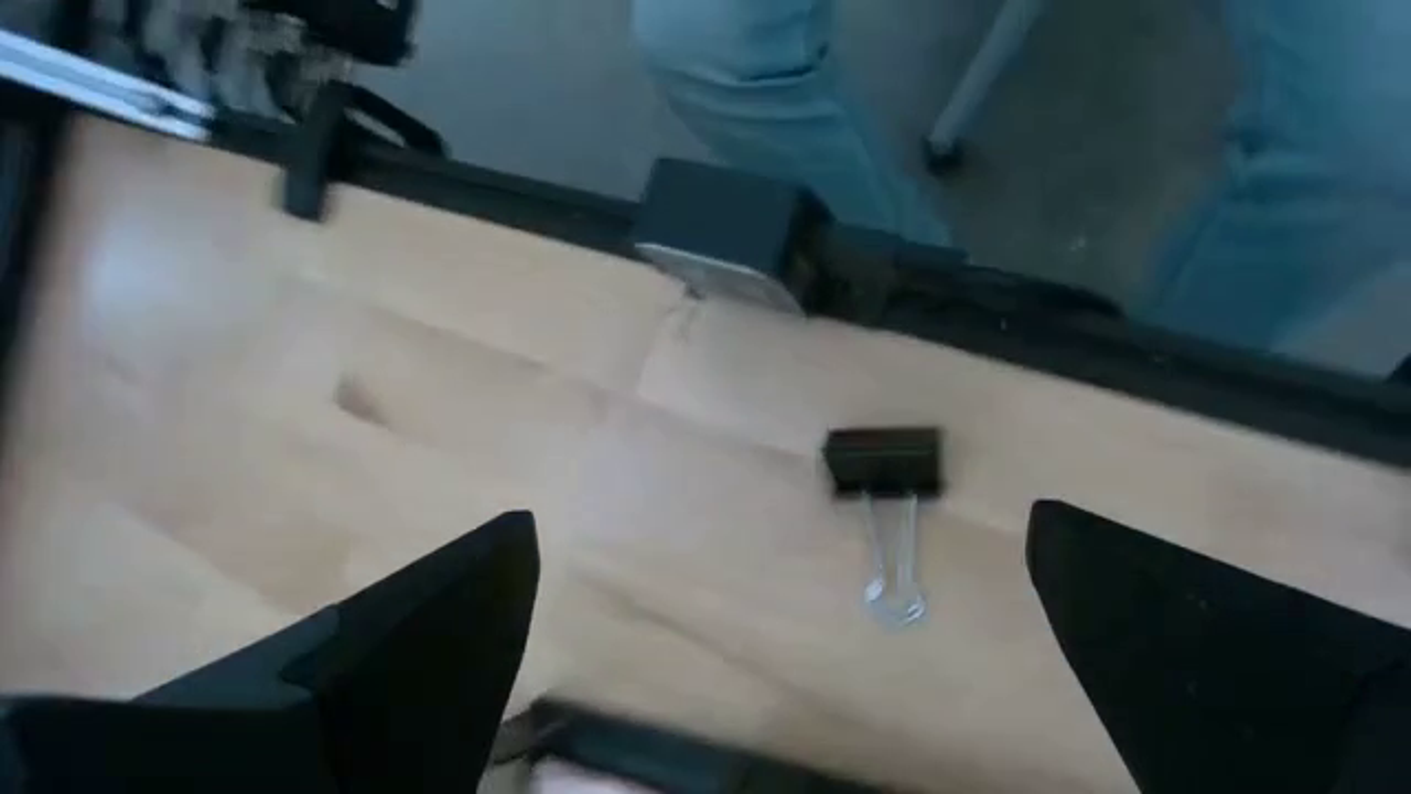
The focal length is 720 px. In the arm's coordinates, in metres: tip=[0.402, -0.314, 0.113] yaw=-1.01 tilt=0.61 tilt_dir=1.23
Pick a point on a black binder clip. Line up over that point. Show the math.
Black binder clip: pixel (885, 459)
Going straight down, the gripper lands at: (894, 509)
Gap right in the image ≈ -0.001 m
Gap up in the image ≈ 0.014 m
Image right, in the arm's axes = (cos(yaw), sin(yaw)) = (cos(-1.01), sin(-1.01)) = (0.532, -0.847)
Image up, in the arm's axes = (-sin(yaw), cos(yaw)) = (0.847, 0.532)
Move = gap right * image right + gap up * image up = -0.001 * (0.532, -0.847) + 0.014 * (0.847, 0.532) = (0.011, 0.008) m
Goal = tip + move = (0.402, -0.314) + (0.011, 0.008) = (0.413, -0.306) m
Length of the move = sqrt(0.011^2 + 0.008^2) = 0.014 m
Already lined up (within 0.02 m)? 0.014 < 0.02, so yes
